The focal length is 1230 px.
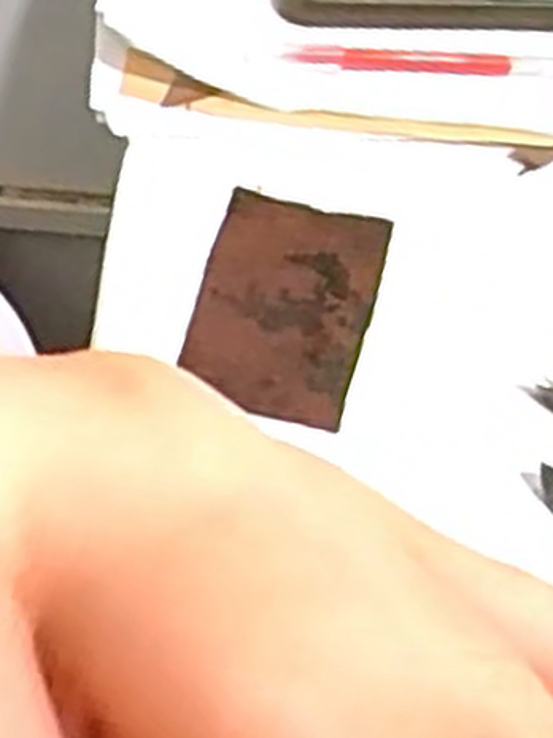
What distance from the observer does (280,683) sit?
0.237ft

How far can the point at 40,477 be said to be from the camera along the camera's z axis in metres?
0.09

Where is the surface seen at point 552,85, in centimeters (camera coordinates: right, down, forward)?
(10.7, -11.1, 49.4)

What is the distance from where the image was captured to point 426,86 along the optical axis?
49.3cm

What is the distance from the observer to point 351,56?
1.604ft

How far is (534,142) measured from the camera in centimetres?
47.0

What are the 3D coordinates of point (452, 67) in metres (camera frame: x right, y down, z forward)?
(0.069, -0.119, 0.496)

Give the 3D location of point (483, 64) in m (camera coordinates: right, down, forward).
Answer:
(0.081, -0.120, 0.496)

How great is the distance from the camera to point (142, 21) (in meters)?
0.49

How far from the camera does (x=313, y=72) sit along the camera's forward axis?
19.18 inches

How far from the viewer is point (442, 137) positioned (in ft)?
1.55

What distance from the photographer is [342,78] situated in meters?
0.49
